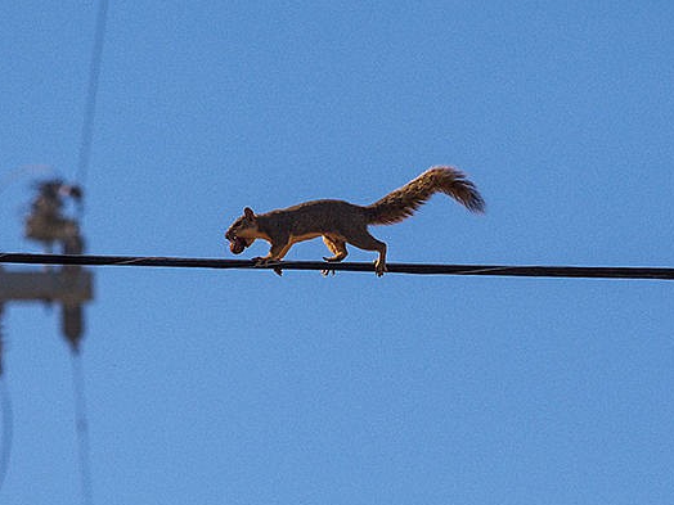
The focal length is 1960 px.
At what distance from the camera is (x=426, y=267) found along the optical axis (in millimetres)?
11009

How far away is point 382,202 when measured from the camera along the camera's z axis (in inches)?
507

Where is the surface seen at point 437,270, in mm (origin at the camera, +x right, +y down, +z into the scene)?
(564, 101, 10931)

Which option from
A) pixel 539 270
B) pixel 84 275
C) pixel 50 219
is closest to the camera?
pixel 539 270

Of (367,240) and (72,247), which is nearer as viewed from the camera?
(367,240)

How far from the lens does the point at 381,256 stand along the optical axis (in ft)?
40.1

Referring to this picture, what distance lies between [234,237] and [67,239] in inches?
897

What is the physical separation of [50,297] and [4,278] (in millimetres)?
1066

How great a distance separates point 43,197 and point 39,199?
81 millimetres

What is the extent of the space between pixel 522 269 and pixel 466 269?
1.06 ft

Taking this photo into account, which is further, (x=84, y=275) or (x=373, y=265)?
(x=84, y=275)

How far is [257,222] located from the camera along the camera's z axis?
12353mm

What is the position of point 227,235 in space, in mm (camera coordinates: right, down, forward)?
(-706, -107, 12554)

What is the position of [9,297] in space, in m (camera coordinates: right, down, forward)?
(-6.98, 0.96, 41.60)

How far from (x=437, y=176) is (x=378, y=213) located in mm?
545

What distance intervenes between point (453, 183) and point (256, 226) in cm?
149

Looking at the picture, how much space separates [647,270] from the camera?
11.2 metres

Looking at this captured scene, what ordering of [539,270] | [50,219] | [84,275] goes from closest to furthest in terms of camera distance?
[539,270]
[50,219]
[84,275]

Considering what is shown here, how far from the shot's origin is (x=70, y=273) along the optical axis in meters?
41.3

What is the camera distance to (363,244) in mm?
12402

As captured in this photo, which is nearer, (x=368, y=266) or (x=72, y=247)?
(x=368, y=266)

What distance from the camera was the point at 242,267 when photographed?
1153 centimetres

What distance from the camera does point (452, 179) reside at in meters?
13.0
